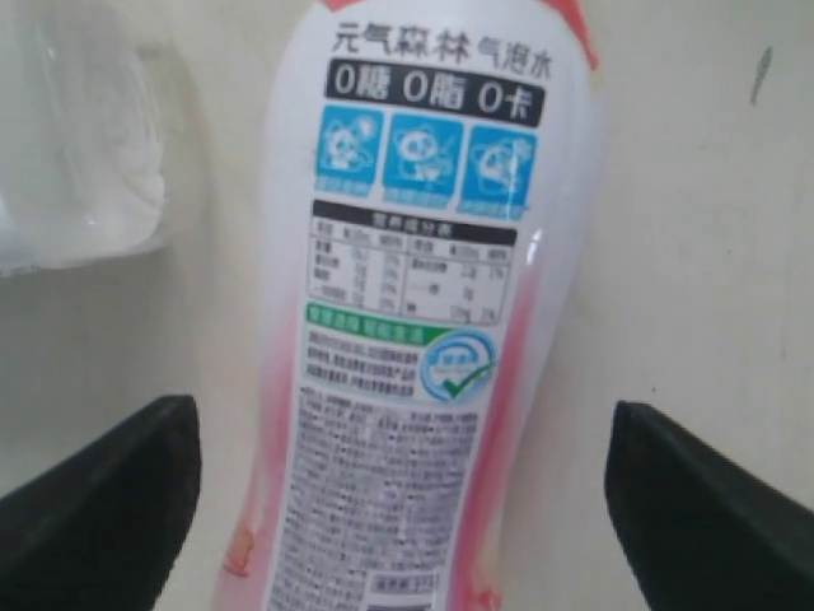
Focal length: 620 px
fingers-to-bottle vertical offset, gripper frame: up: 29 mm
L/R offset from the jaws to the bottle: right: 1 mm
